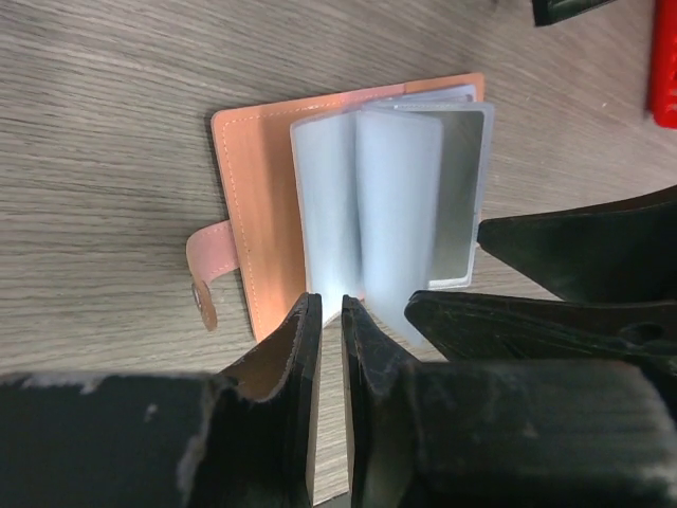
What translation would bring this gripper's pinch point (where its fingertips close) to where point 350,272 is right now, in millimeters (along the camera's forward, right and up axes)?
(43, 8, 11)

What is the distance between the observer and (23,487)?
29 mm

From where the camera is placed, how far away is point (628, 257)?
0.575ft

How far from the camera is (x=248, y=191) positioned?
0.554 ft

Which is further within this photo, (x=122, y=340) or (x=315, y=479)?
(x=315, y=479)

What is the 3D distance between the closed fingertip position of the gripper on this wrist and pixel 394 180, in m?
0.054

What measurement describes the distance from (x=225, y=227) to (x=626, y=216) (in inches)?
6.47

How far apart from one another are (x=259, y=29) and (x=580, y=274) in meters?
0.174

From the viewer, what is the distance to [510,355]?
0.456 ft

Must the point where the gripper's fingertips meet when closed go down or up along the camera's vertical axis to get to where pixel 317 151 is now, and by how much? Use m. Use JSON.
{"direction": "up", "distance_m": 0.058}

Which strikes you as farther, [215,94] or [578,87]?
[578,87]

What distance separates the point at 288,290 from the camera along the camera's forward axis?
0.634ft

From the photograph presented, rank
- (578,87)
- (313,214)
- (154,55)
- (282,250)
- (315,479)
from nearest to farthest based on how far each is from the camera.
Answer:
(154,55) < (313,214) < (282,250) < (315,479) < (578,87)

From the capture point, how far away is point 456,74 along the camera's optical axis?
0.224 metres

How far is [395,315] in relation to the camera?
0.593ft

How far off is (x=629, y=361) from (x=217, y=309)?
0.146 meters

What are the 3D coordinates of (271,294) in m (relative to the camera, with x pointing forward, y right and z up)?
(0.189, -0.031, -0.017)

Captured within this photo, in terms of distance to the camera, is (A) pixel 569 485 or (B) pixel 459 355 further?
(B) pixel 459 355

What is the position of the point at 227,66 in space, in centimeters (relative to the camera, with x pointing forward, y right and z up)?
(15.3, -4.1, 7.1)

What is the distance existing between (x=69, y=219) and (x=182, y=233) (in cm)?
3.8

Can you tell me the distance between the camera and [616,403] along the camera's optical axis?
0.032 meters

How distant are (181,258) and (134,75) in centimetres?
6.7

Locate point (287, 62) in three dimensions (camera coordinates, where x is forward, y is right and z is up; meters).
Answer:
(0.167, -0.021, 0.078)

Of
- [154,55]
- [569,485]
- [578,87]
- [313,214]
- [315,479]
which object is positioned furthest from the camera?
[578,87]

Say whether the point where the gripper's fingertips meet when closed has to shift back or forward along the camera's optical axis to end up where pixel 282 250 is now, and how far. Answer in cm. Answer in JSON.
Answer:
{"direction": "forward", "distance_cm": 3.6}

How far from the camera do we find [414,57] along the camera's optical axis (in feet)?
0.670
